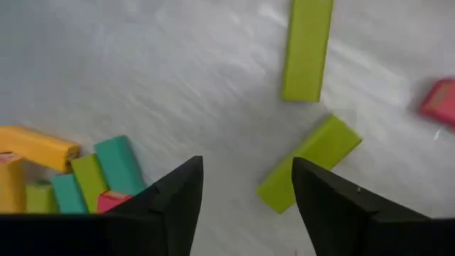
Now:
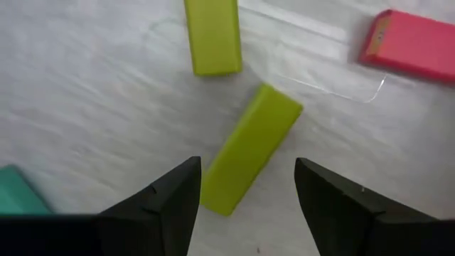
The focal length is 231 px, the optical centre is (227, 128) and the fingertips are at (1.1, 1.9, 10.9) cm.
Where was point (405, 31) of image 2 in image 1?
out of view
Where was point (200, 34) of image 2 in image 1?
[294, 69]
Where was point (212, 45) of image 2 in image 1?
[301, 78]
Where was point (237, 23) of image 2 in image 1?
[324, 65]
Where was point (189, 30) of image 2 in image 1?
[285, 64]
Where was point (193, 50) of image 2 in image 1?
[285, 79]
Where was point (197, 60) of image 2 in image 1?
[287, 88]
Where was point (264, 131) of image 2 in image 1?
[326, 151]
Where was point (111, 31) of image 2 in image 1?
[225, 55]
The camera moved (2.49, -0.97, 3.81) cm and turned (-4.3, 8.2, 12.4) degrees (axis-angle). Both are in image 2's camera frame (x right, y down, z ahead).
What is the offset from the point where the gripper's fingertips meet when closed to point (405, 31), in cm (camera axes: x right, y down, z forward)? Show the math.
In image 1: out of view, so can't triangulate
Estimated depth ≈ 11.0 cm
Right of the camera = (x − centre x) × depth / focal length = (405 − 227) × 11.0 / 231 = 8.5 cm
Down from the camera = (y − centre y) × depth / focal length = (31 − 128) × 11.0 / 231 = -4.6 cm
Offset = (right, down, depth) − fingertips = (8.5, -4.6, 11.0) − (1.1, 1.9, 10.9) = (7.4, -6.5, 0.1) cm
Would closing now pinch that exact spot? no
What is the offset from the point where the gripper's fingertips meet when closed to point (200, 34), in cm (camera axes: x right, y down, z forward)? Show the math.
In image 1: (294, 69)
Lens distortion: small
Corrected for the turn = (294, 69) rotated by (4.3, -8.2, -12.4) degrees = (245, 43)
Disparity in x = 245 − 200 = 45 px
Pixels from centre = 245 − 227 = 18 px
Depth = (focal length × move right − pixels from centre × move ahead) / disparity = (231 × 2.49 − 18 × 3.81) / 45 = (575.19 − 68.58) / 45 = 506.61 / 45 = 11.3 cm
Right of the camera = (x − centre x) × depth / focal length = (200 − 227) × 11.3 / 231 = -1.3 cm
Down from the camera = (y − centre y) × depth / focal length = (34 − 128) × 11.3 / 231 = -4.6 cm
Offset = (right, down, depth) − fingertips = (-1.3, -4.6, 11.3) − (1.1, 1.9, 10.9) = (-2.4, -6.5, 0.4) cm
Would closing now pinch that exact spot? no
